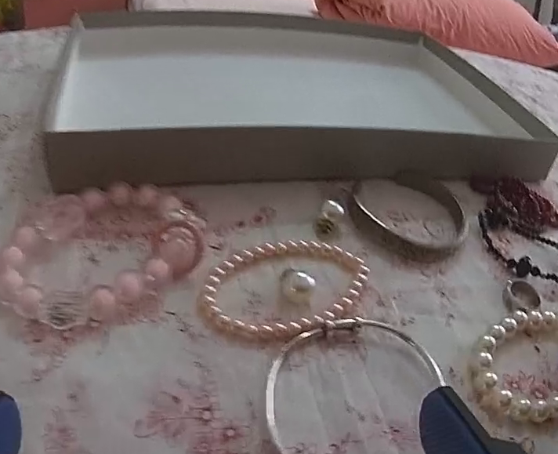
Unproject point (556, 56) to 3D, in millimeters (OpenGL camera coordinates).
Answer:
(925, 568, -1332)

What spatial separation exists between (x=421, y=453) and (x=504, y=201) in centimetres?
18.0

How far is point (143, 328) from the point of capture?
17.1 centimetres

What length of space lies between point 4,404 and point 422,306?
168 mm

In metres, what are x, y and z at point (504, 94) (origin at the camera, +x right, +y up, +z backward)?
(0.184, 0.108, -0.350)

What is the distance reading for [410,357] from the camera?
0.593 ft

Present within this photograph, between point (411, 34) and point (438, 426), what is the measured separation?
424 millimetres

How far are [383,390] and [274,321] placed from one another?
50mm

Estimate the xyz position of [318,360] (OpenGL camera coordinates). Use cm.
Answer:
(1.5, -4.9, -17.3)

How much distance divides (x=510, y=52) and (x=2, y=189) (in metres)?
1.481

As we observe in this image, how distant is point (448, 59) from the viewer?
1.353ft

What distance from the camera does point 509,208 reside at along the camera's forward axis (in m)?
0.269

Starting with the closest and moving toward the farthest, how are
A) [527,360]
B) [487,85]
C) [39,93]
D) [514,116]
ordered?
[527,360] < [39,93] < [514,116] < [487,85]

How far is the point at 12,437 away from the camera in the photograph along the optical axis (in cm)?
9.0

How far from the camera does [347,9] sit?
142.6 cm

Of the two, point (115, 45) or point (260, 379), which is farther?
point (115, 45)

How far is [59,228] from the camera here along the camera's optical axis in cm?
19.7

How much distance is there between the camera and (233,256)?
20.4 cm

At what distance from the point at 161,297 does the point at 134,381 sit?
0.131ft

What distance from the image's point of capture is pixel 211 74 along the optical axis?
34.6 centimetres

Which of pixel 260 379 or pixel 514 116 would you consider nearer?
pixel 260 379

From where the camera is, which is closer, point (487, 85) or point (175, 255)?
point (175, 255)

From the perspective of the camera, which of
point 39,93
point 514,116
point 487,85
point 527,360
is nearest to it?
point 527,360
